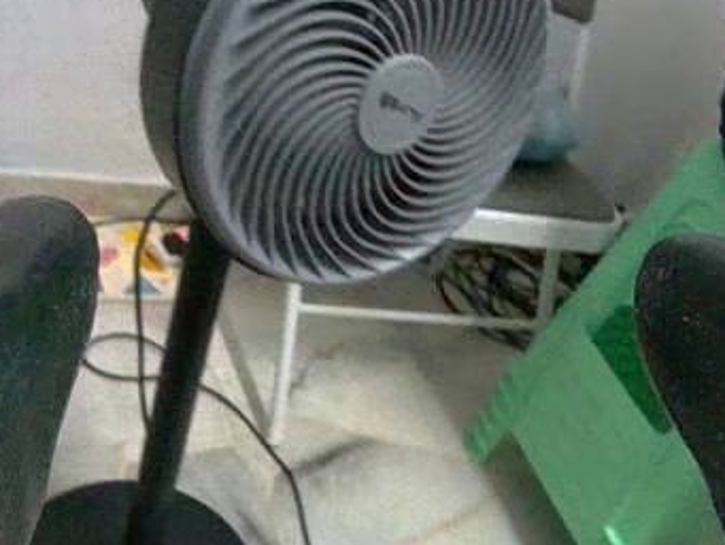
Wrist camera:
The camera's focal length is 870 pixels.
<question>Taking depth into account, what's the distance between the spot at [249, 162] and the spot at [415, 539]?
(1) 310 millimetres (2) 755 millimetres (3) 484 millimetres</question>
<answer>2</answer>
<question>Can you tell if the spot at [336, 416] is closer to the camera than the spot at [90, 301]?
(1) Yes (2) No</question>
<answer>2</answer>
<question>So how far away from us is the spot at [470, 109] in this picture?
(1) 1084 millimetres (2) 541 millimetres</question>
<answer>2</answer>
